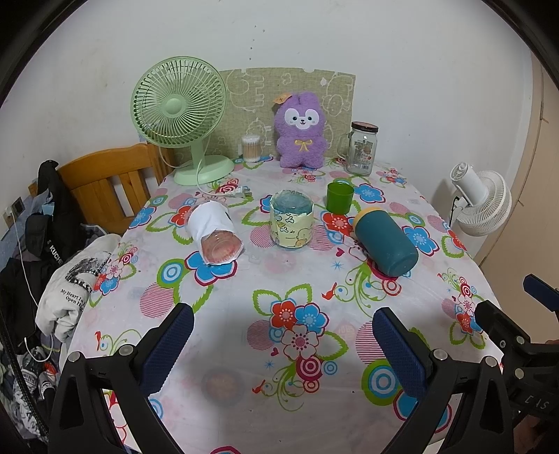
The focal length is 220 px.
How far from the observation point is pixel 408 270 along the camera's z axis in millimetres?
274

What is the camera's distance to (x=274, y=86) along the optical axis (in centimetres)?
48.6

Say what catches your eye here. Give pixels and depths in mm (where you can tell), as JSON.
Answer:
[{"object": "yellow paper sleeve", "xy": [292, 218], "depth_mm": 287}, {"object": "small green cup", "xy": [340, 197], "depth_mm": 375}, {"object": "white-wrapped glass", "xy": [215, 232]}, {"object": "floral tablecloth", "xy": [280, 297], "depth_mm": 265}]

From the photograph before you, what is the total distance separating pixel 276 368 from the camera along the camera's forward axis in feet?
0.646

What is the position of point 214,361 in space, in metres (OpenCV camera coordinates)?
(-0.073, 0.128, 0.200)

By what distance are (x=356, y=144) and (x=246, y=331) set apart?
0.495 meters

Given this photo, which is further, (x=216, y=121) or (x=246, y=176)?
(x=246, y=176)

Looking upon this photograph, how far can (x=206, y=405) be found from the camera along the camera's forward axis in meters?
0.161

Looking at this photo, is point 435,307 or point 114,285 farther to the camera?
point 114,285

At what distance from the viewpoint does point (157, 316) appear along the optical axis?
0.235 metres

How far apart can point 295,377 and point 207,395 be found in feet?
0.308

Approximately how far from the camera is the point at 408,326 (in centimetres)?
22.4

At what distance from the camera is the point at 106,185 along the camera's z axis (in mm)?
592

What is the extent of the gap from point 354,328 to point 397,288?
94 millimetres

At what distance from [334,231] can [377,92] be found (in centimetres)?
50.9

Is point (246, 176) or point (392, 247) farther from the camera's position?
point (246, 176)

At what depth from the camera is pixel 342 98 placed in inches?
20.14

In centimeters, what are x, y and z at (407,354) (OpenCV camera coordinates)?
(5.2, 4.6, 6.9)
